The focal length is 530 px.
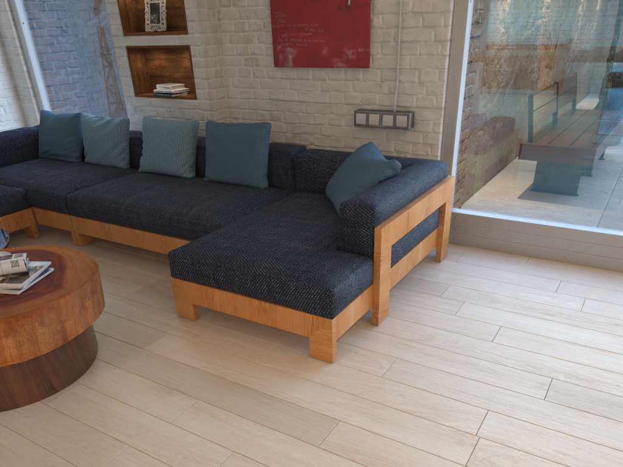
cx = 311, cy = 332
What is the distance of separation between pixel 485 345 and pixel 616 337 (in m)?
0.65

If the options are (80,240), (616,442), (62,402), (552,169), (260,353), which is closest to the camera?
(616,442)

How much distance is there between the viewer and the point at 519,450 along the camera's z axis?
6.45 feet

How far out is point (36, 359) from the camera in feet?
7.38

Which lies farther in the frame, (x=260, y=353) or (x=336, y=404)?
(x=260, y=353)

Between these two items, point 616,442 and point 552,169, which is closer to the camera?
point 616,442

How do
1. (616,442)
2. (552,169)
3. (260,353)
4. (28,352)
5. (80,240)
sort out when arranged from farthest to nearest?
(80,240) > (552,169) > (260,353) > (28,352) > (616,442)

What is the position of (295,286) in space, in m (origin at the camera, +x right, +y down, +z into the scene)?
(-0.07, -0.21, 2.40)

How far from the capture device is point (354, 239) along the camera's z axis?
8.52 ft

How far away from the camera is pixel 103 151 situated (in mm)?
4263

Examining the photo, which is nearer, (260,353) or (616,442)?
(616,442)

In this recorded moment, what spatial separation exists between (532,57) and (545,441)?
2.27m

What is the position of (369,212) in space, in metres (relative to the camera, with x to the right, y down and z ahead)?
(0.27, -0.57, 2.51)

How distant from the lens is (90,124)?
430 cm

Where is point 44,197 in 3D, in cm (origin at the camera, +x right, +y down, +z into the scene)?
(-195, -98, 387)

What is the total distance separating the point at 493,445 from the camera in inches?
78.5

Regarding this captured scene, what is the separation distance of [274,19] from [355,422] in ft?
9.60

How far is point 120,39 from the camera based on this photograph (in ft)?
13.8

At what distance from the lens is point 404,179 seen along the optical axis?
2859 mm

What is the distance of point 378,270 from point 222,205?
1200mm

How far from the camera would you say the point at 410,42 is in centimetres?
326

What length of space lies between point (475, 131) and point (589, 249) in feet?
3.36

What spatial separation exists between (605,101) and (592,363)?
5.12 feet
